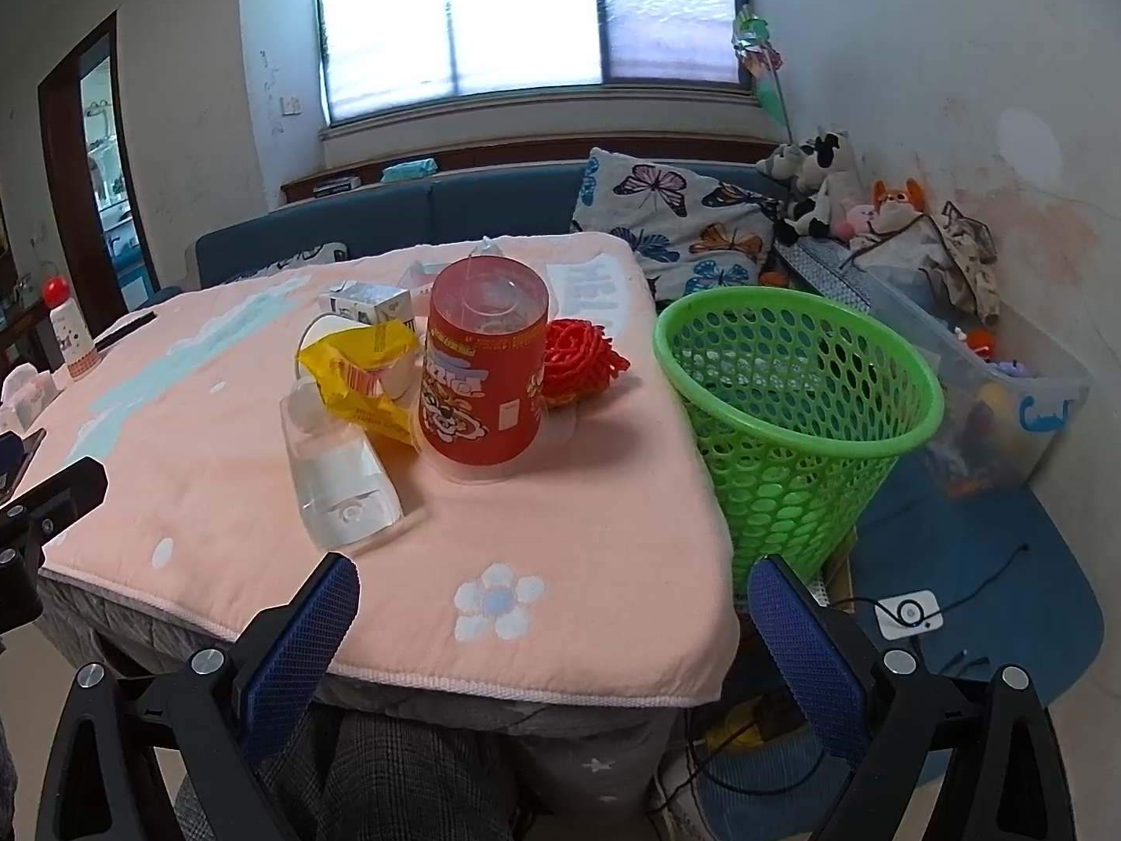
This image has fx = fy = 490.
Seen from the camera, of the yellow wrapper and the red snack tub the further one is the yellow wrapper.
The estimated width of the red snack tub is 2.4 inches.
The distance between the camera and the milk carton comes out to 15.1 inches.
